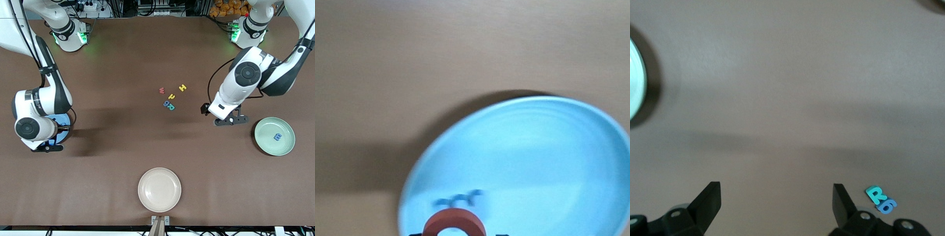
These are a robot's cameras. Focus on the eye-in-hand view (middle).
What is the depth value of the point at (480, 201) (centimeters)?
24.1 centimeters
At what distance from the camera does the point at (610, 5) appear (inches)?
8.5 inches
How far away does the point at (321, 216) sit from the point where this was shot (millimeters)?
232 millimeters
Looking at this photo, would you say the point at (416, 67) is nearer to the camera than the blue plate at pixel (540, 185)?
yes
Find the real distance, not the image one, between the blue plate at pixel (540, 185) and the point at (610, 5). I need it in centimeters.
15.0 centimeters
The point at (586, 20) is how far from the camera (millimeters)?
217 millimeters
